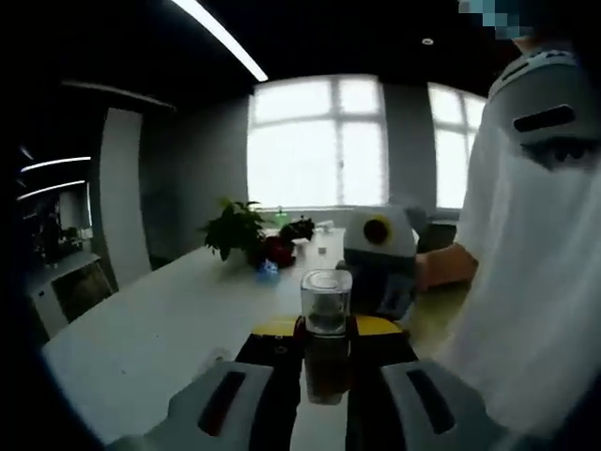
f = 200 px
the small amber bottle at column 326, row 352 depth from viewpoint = 0.10 metres
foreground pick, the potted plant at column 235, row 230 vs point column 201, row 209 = The potted plant at column 235, row 230
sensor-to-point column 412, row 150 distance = 2.08 metres
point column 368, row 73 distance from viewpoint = 1.89 metres
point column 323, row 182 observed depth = 2.31 metres
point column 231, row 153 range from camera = 2.27 metres
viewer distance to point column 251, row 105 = 2.11 metres
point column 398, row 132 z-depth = 2.04 metres
